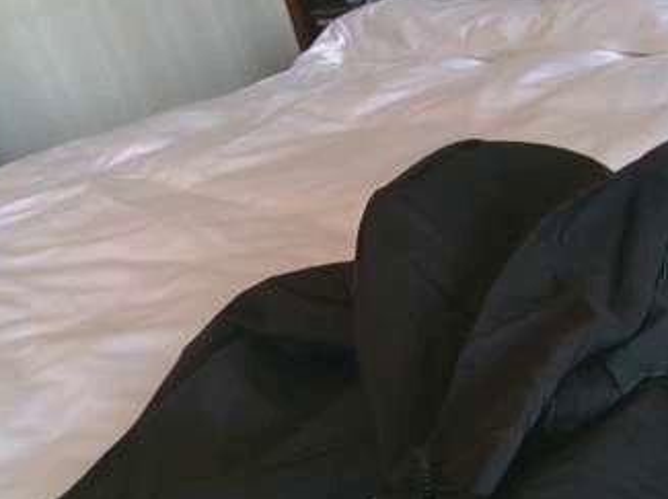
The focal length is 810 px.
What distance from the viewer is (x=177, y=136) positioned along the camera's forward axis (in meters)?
1.45

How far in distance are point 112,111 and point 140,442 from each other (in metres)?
3.33

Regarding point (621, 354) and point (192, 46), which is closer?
point (621, 354)

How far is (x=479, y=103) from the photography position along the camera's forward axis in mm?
1048

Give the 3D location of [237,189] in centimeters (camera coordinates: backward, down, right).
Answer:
(-102.3, -7.2, -11.8)

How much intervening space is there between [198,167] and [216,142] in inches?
3.97

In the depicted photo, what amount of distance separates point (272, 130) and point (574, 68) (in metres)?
0.45

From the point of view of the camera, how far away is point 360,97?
1308mm

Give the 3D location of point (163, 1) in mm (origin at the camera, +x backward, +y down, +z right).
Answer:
(-3679, -1076, -737)

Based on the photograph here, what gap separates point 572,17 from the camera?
3.955ft

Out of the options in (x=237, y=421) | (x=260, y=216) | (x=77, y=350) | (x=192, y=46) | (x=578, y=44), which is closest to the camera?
(x=237, y=421)

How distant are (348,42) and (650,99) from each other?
3.402 feet

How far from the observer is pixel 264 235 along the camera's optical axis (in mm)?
832

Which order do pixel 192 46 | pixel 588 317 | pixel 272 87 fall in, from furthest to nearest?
pixel 192 46 > pixel 272 87 > pixel 588 317

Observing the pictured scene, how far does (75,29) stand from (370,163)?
2.89m

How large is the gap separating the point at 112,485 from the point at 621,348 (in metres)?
0.31

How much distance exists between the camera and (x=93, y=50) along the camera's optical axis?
11.659 ft

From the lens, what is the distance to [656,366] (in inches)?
11.24

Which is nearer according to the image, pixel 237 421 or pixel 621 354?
pixel 621 354

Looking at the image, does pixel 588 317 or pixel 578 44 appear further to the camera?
pixel 578 44

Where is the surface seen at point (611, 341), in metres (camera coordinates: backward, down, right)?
(-0.280, 0.033, 0.098)

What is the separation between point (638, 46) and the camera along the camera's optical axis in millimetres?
1078

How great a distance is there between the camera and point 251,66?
394.3cm
